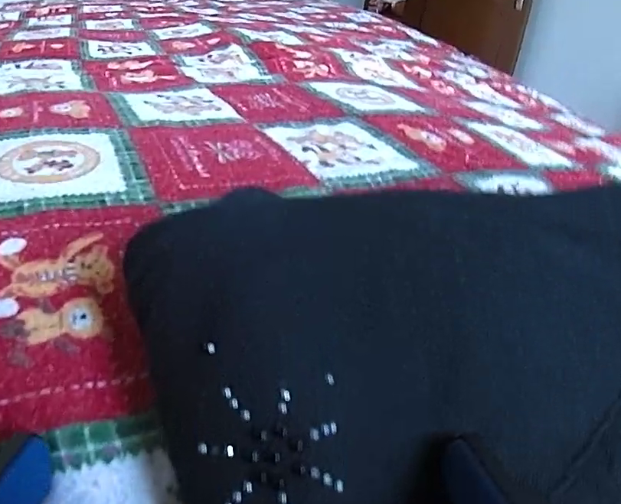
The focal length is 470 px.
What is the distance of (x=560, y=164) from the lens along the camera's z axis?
35.7 centimetres

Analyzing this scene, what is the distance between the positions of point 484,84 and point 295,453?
0.72 m

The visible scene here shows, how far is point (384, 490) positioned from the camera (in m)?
0.10

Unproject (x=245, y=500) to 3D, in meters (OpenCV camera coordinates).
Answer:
(-0.013, 0.052, 0.088)

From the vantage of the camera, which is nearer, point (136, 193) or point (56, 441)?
point (56, 441)

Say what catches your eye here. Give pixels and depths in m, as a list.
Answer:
- black pants [412, 362]: 0.121 m

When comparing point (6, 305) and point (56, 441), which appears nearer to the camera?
point (56, 441)

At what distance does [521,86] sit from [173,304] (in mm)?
866

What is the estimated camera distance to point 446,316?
0.439 ft

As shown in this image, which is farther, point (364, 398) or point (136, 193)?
point (136, 193)

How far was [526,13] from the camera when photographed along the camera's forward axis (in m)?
2.21

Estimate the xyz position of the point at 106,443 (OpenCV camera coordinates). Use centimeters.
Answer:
(-5.1, 4.8, 10.3)

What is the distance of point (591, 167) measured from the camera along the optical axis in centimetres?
37.0

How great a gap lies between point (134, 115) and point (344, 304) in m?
0.22

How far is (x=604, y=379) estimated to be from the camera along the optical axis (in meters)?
0.14

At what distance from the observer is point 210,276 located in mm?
121

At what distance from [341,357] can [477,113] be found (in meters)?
0.42

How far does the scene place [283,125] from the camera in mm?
312
